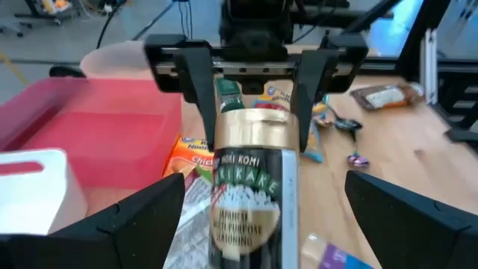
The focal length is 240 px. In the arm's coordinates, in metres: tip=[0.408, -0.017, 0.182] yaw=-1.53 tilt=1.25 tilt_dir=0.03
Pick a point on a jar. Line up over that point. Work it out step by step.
Jar: pixel (250, 202)
Spot straight below the gripper: (257, 224)
Offset right in the picture ≈ -0.004 m
Offset up in the picture ≈ 0.010 m
Picture right, in the arm's axes = (cos(yaw), sin(yaw)) = (cos(-1.53), sin(-1.53)) = (0.041, -0.999)
Picture up, in the arm's axes = (-sin(yaw), cos(yaw)) = (0.999, 0.041)
Move = offset right × picture right + offset up × picture up = -0.004 × (0.041, -0.999) + 0.010 × (0.999, 0.041) = (0.010, 0.004) m
New position = tip + move = (0.408, -0.017) + (0.010, 0.004) = (0.418, -0.013) m
Distance to move = √(0.010² + 0.004²) = 0.011 m
Lined up already (within 0.02 m)? 0.011 < 0.02, so yes
